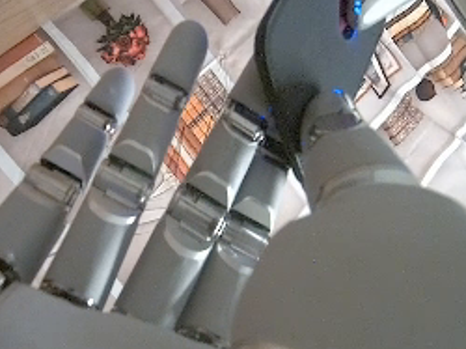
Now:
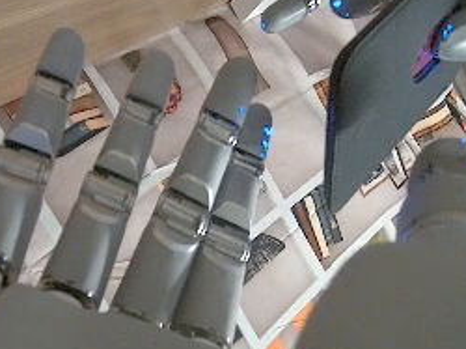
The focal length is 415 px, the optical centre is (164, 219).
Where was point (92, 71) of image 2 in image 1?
[51, 28]
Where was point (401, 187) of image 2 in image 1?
[383, 96]
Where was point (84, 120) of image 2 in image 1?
[52, 83]
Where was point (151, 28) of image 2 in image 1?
out of view
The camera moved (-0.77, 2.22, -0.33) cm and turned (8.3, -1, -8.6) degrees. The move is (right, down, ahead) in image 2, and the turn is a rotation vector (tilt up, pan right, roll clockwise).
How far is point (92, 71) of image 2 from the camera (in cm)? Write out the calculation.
Match in image 1: (51, 28)
Lens distortion: small, but non-square pixels can throw off triangulation
Depth by eye: about 62.2 cm
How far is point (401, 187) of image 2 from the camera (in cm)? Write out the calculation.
Match in image 1: (383, 96)
Lens distortion: small, but non-square pixels can throw off triangulation
Depth by eye: about 85.7 cm
